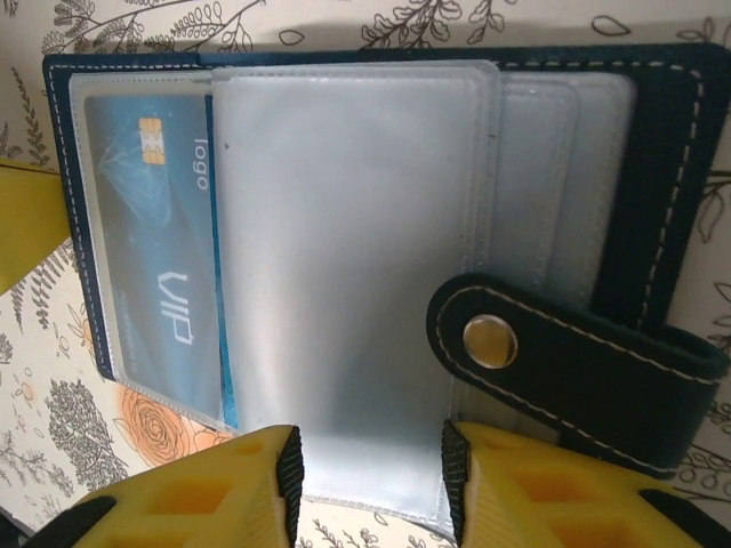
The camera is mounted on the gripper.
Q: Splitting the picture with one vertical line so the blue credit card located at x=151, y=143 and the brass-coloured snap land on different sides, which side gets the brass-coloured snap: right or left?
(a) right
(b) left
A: a
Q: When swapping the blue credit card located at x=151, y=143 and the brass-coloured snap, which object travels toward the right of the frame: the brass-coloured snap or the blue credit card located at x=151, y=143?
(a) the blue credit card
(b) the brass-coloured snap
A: a
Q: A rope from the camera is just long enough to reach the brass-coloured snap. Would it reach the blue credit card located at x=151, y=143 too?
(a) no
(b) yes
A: a
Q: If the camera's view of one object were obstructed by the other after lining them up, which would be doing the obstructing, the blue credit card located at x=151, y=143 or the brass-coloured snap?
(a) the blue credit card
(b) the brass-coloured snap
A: b
